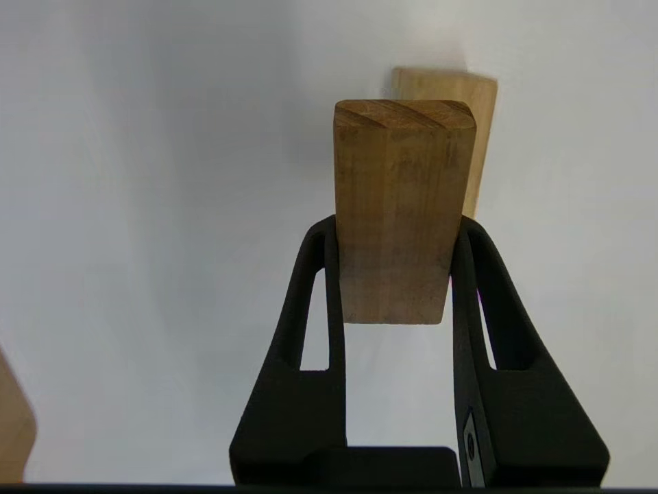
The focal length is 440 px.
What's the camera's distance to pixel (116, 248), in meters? 0.207 meters.
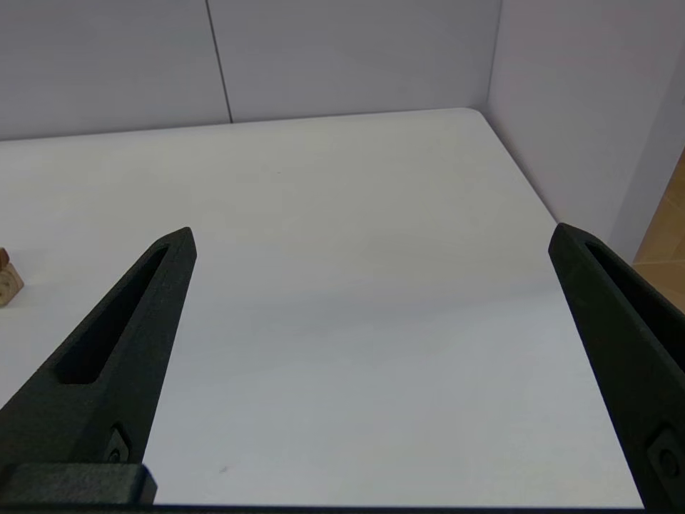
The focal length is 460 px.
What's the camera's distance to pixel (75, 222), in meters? 0.507 meters.
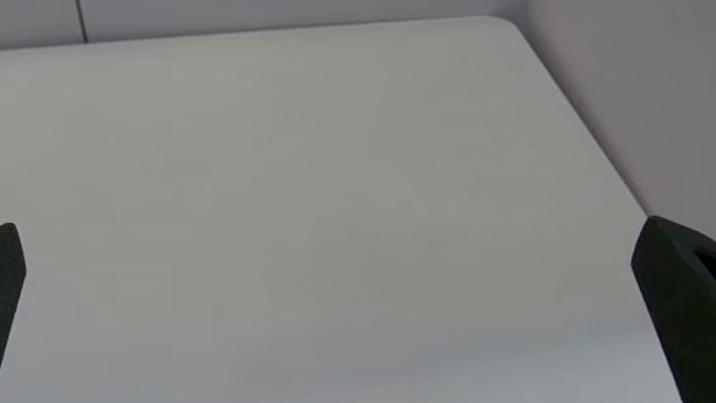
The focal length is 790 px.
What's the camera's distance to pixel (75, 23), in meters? 0.690 meters.
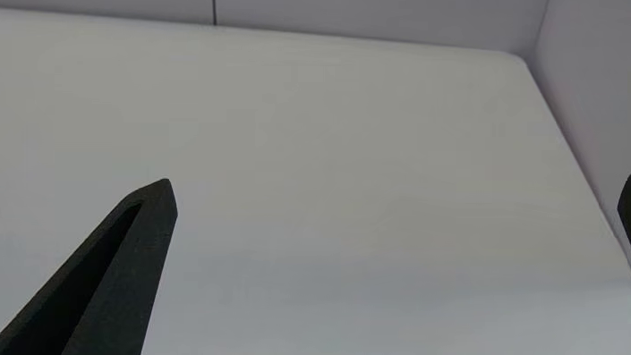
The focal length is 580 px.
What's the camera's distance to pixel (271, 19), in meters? 0.726 meters.
